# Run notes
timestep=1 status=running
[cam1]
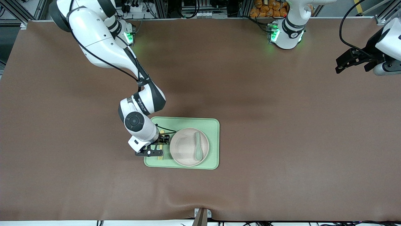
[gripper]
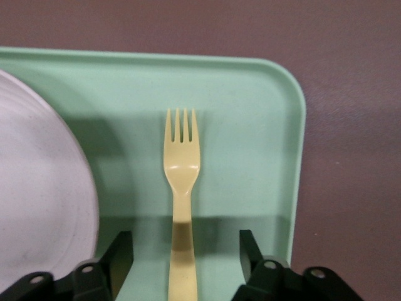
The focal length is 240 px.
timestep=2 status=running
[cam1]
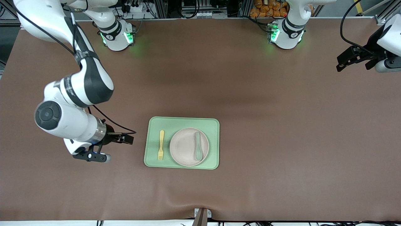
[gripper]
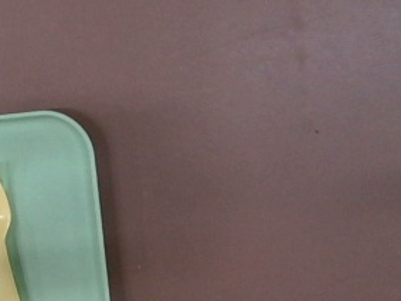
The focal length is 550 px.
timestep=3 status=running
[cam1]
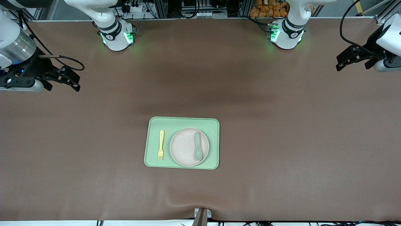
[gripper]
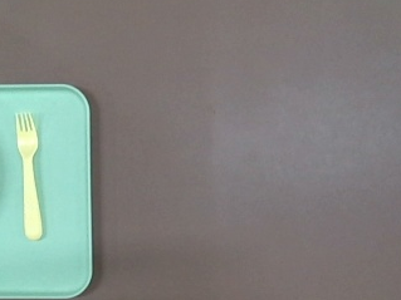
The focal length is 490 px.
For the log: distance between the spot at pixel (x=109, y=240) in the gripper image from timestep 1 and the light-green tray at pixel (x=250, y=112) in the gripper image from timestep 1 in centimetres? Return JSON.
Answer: {"estimate_cm": 13.7}
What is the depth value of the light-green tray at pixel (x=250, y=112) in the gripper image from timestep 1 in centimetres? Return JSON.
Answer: {"estimate_cm": 16.6}
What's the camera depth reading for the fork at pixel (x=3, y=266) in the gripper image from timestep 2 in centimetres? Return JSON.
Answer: {"estimate_cm": 38.6}
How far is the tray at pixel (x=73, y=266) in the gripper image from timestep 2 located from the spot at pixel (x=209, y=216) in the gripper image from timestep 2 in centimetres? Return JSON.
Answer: {"estimate_cm": 10.6}
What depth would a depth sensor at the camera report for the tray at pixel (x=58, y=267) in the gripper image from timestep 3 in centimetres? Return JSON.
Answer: {"estimate_cm": 60.1}
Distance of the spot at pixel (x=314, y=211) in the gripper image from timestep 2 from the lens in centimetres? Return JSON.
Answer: {"estimate_cm": 39.7}
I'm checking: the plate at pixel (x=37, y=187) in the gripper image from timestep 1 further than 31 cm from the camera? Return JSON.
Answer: {"estimate": false}
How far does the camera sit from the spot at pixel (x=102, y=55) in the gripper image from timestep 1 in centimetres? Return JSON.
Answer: {"estimate_cm": 15.8}
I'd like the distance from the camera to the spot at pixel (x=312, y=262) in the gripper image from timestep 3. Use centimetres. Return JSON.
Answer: {"estimate_cm": 59.2}
